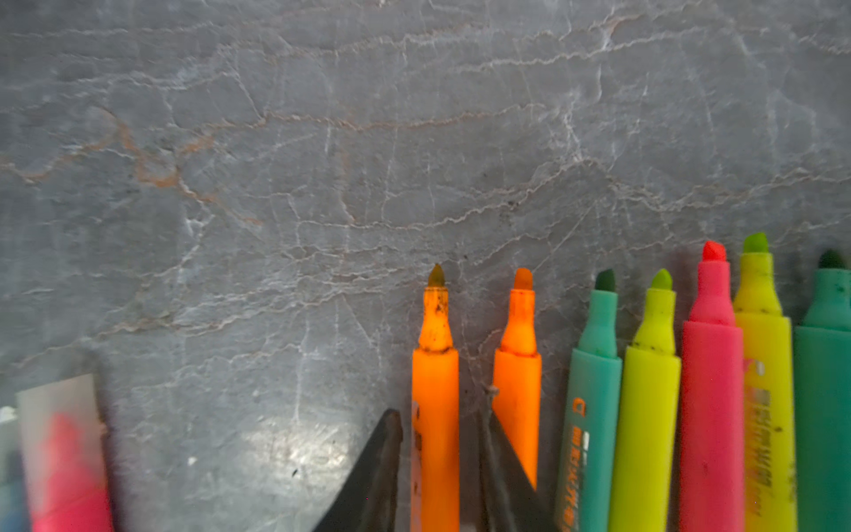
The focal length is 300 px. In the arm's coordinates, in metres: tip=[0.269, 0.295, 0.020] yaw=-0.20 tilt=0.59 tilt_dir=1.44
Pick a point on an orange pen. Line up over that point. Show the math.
Orange pen: at (435, 391)
Going straight down, the gripper lands at: (432, 427)
Gap right in the image ≈ 0.001 m
Gap up in the image ≈ 0.011 m
Image right, in the arm's axes = (cos(yaw), sin(yaw)) = (cos(-0.20), sin(-0.20)) = (0.980, -0.199)
Image up, in the arm's axes = (-sin(yaw), cos(yaw)) = (0.199, 0.980)
Move = gap right × image right + gap up × image up = 0.001 × (0.980, -0.199) + 0.011 × (0.199, 0.980) = (0.003, 0.011) m
New position = tip + move = (0.269, 0.295) + (0.003, 0.011) = (0.272, 0.306) m
Distance to move = √(0.003² + 0.011²) = 0.011 m
Lined up to begin with (within 0.02 m)? 0.011 < 0.02, so yes
